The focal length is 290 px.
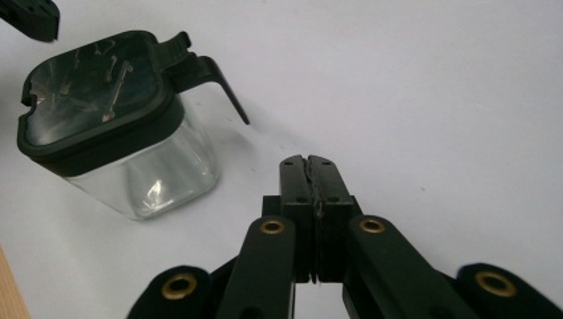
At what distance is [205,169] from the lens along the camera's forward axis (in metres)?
0.214

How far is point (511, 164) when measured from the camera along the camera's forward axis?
189 millimetres

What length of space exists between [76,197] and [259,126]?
0.488ft

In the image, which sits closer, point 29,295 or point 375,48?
point 29,295

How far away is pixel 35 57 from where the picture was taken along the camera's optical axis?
319mm

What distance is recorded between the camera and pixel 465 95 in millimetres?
222

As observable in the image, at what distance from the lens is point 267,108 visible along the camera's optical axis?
23.9cm

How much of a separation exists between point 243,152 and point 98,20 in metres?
0.279

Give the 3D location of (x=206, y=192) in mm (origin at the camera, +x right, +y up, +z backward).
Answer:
(-53, -23, -206)

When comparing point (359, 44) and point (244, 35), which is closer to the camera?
point (359, 44)

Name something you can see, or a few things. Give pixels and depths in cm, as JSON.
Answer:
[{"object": "jar", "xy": [121, 120], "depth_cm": 12.7}]

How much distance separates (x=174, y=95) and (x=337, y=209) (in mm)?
102

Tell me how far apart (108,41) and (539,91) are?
0.296 metres

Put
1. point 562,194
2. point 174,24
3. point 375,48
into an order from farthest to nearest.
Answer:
point 174,24 > point 375,48 > point 562,194

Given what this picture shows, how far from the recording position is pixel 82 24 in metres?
0.343

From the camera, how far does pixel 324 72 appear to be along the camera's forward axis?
25.2 cm

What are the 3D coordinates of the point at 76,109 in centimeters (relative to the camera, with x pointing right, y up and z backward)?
(-9.5, 2.3, -13.3)

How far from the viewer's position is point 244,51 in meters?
0.281
